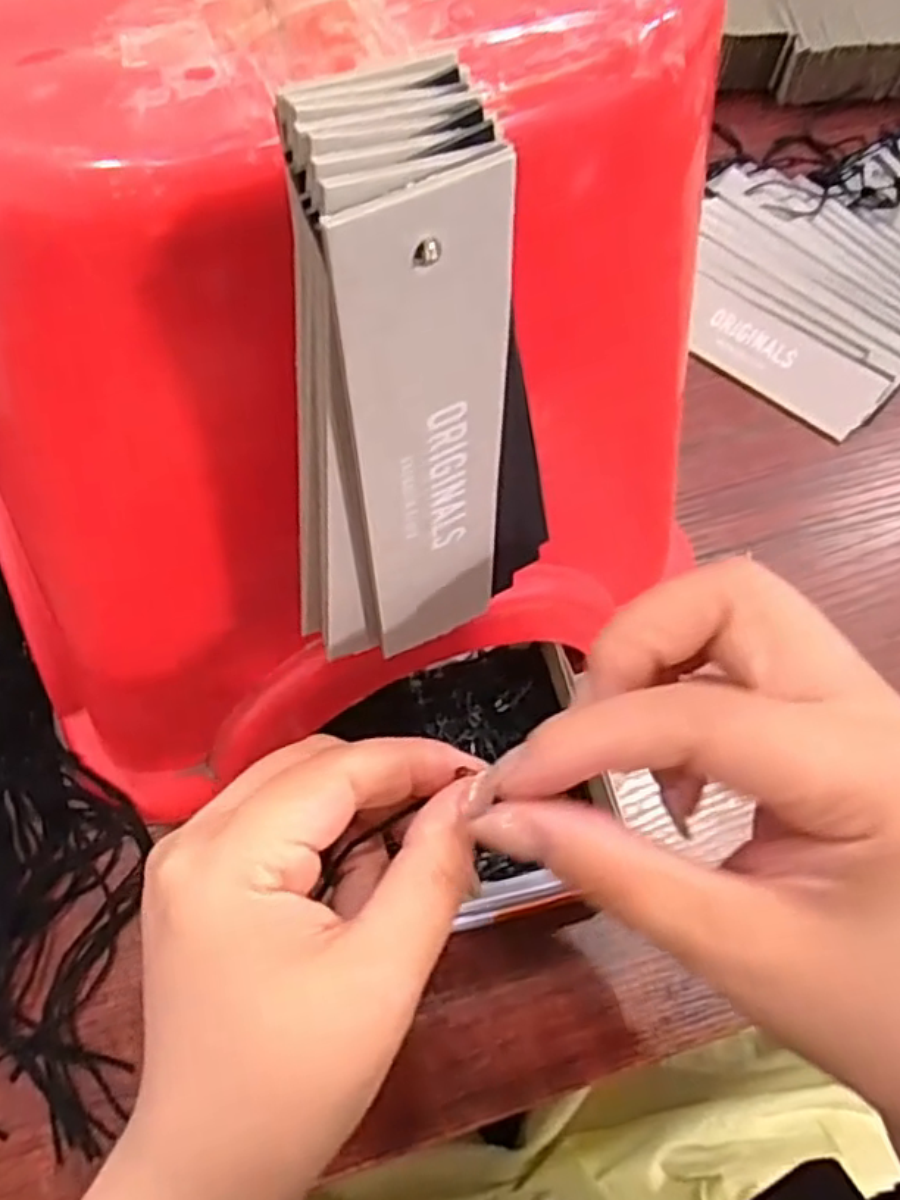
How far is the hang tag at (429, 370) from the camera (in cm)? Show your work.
Opposite edges: (419, 182), (416, 645)
Actual size ≈ 9.5 cm
Size in pixels = √((419 - 416)² + (645 - 182)²) = 463 px
Focal length ≈ 850 px
Distance = focal length · actual size / size in pixels = 850 · 9.5 / 463 = 17.4 cm
